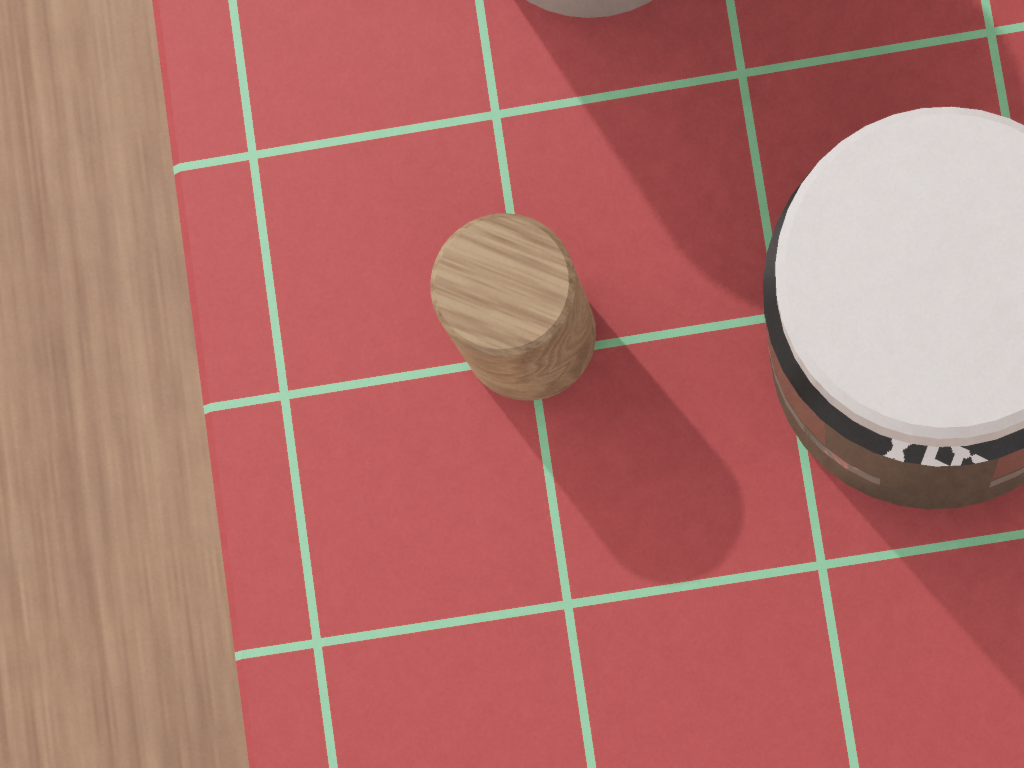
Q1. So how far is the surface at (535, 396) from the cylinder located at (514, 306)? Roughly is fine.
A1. 2 inches

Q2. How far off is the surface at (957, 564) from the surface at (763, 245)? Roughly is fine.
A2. 3 inches

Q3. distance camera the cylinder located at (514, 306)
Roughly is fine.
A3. 27 inches

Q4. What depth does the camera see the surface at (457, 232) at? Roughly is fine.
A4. 27 inches

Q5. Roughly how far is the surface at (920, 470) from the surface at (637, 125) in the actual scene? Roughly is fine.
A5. 5 inches

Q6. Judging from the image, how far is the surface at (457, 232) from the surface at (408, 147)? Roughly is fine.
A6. 3 inches

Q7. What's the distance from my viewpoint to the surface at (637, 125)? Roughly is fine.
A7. 30 inches

